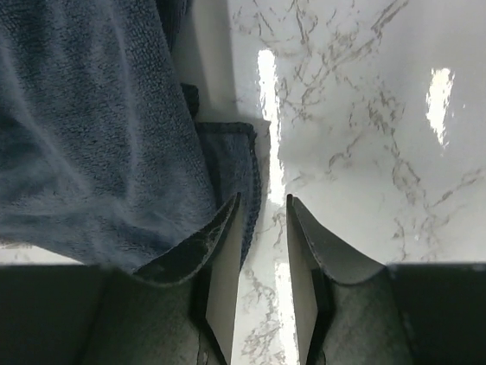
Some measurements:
Right or left: which way to slide the gripper toward the dark navy towel located at 108,175? Reply in plain English. Answer: I'd say left.
